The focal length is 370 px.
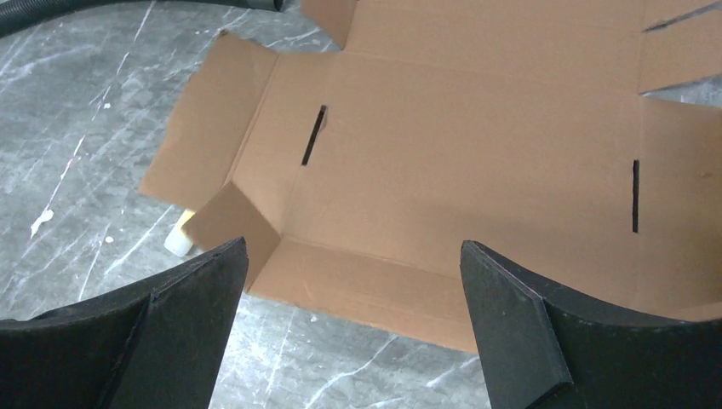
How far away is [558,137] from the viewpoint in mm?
309

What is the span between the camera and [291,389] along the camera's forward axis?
0.989 ft

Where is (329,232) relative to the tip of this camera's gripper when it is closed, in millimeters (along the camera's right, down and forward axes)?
(-26, 6, 166)

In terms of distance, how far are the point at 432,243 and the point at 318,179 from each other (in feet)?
0.375

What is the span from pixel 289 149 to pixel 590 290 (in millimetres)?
276

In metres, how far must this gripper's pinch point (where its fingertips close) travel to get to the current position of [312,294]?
0.101

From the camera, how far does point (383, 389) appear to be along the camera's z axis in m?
0.291

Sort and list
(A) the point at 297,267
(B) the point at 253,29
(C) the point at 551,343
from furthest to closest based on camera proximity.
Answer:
(B) the point at 253,29, (A) the point at 297,267, (C) the point at 551,343

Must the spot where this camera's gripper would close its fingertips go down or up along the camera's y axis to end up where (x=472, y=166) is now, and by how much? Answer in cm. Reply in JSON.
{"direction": "up", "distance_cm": 4.9}

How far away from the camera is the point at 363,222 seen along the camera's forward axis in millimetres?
315

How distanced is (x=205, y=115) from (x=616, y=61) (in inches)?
14.11

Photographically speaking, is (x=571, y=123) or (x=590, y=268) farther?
(x=571, y=123)

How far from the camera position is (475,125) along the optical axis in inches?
12.64

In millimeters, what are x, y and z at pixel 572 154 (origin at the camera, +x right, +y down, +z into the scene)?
(170, -40, 304)

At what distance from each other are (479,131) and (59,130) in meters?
0.430

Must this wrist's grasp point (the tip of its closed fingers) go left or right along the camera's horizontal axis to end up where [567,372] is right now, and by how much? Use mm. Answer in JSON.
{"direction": "right", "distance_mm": 44}

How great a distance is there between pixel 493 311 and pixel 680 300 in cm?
25.7

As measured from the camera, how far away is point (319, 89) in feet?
1.148

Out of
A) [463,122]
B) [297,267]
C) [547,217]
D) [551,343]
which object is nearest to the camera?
[551,343]

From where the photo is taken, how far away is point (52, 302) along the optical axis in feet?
1.149

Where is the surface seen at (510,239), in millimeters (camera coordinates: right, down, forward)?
(116, 30, 299)

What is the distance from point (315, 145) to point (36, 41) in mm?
363

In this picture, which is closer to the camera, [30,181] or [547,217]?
[547,217]

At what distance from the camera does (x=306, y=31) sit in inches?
14.37

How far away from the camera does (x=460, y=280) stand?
0.945 ft

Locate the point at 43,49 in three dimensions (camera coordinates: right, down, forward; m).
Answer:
(-0.365, -0.172, 0.412)

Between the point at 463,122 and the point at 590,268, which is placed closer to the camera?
the point at 590,268
